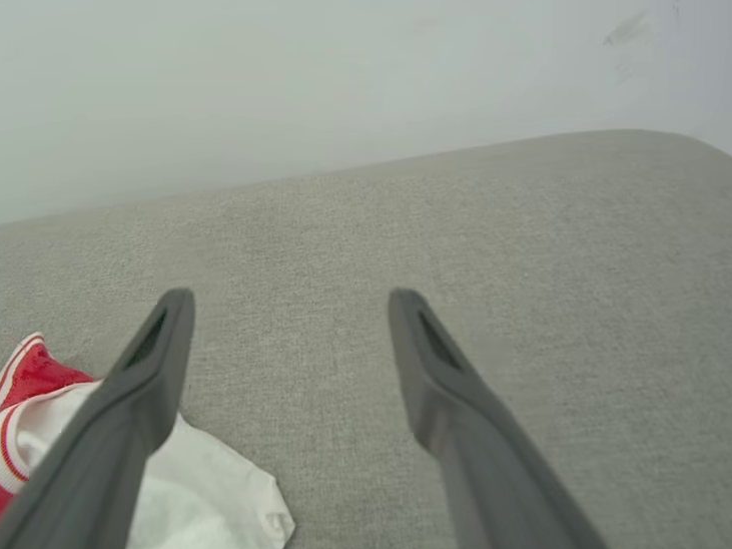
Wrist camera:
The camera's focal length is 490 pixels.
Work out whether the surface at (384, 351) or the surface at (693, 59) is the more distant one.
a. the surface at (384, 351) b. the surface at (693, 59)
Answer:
b
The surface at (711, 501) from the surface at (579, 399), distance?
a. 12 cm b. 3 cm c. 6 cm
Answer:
c
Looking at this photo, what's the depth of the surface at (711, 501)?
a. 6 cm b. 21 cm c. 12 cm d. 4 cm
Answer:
b
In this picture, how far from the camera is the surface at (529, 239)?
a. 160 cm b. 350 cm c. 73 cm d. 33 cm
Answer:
d
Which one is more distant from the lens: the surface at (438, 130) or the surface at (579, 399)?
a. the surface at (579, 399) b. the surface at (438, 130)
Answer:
b
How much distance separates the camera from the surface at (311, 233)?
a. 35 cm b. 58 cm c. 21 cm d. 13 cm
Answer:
a
